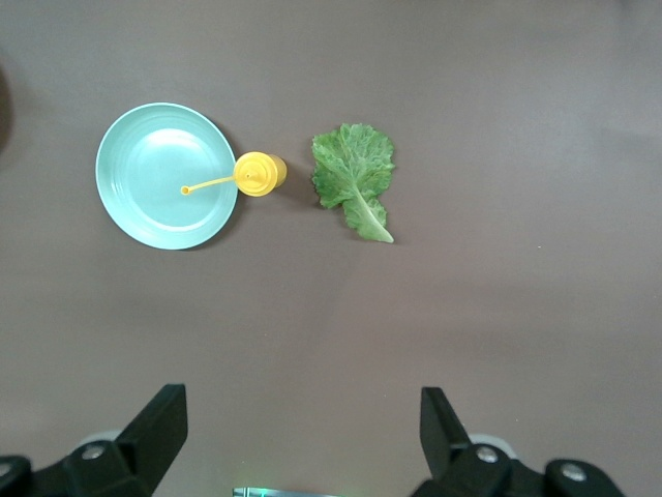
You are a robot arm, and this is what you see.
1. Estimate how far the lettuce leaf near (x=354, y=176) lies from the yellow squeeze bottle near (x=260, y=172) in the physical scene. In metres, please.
0.164
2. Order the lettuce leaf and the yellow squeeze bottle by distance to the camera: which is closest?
yellow squeeze bottle
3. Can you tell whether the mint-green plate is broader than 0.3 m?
nope
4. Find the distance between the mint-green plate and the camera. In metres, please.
0.566
